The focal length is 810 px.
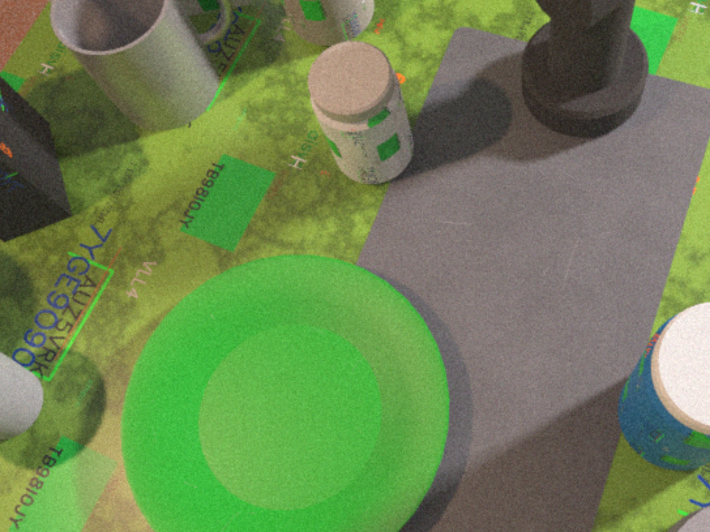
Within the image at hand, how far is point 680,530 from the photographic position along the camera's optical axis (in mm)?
475

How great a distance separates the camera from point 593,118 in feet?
1.974

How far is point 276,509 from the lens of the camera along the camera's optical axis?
1.872ft

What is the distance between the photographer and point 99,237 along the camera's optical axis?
0.679 metres

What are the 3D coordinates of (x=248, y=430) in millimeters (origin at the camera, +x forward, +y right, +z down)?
(594, -76, 119)

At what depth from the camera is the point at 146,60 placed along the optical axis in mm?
624

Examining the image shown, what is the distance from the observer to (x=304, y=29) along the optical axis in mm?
687

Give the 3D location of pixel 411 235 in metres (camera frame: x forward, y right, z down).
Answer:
(0.629, 0.044, -0.024)

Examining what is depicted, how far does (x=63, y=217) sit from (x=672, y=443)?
1.636 ft

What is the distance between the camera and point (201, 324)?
24.40 inches

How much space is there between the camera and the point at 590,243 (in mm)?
600

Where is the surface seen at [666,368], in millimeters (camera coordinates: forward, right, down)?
(415, 165, 54)

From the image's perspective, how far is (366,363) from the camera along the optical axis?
1.954 feet
